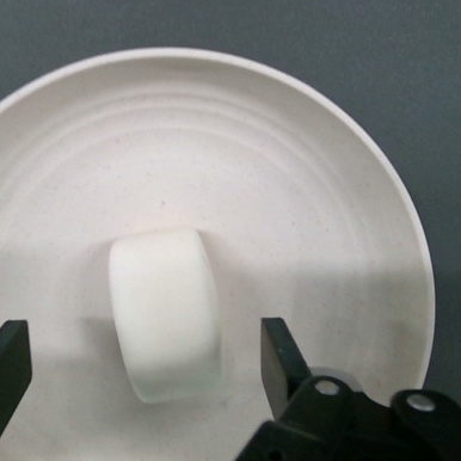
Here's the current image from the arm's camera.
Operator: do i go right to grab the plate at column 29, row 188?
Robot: No
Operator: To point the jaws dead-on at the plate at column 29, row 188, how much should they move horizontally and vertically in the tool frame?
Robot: Move the gripper 4.6 centimetres left and 5.7 centimetres up.
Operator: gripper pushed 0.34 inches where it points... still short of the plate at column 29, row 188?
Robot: Yes
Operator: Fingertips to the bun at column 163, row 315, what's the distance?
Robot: Something like 1.4 centimetres.
